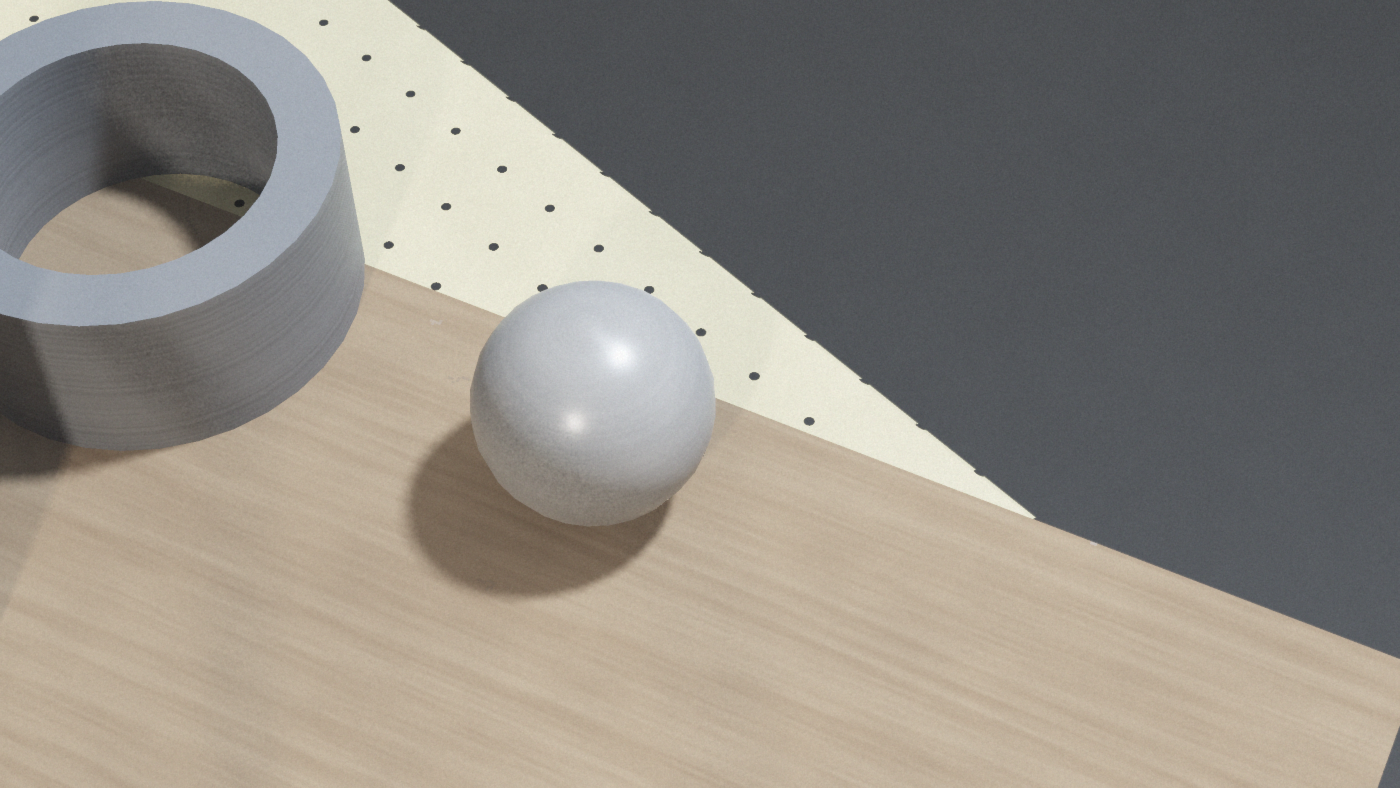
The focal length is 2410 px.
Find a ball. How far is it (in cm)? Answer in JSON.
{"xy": [592, 403], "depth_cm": 52.8}
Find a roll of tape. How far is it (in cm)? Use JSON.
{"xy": [207, 304], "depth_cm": 55.2}
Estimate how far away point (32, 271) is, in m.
0.557
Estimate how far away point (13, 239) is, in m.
0.617
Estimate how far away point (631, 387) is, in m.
0.530
